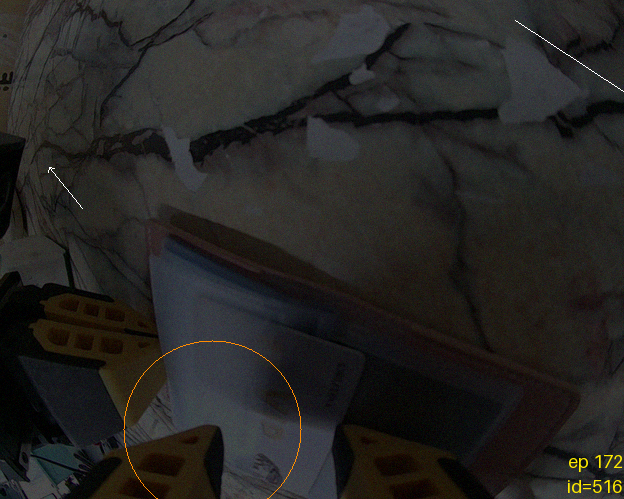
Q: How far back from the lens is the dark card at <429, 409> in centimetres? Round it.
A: Approx. 7 centimeters.
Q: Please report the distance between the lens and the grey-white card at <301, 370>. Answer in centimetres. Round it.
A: Approx. 9 centimeters.
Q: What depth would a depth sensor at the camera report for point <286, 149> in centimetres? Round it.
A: Approx. 9 centimeters.
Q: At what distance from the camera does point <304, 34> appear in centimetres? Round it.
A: Approx. 7 centimeters.
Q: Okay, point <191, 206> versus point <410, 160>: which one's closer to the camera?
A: Point <410, 160>.
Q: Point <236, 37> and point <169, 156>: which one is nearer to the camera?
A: Point <236, 37>.
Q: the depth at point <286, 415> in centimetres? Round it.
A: Approx. 10 centimeters.
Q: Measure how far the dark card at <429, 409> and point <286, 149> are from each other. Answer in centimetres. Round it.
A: Approx. 8 centimeters.
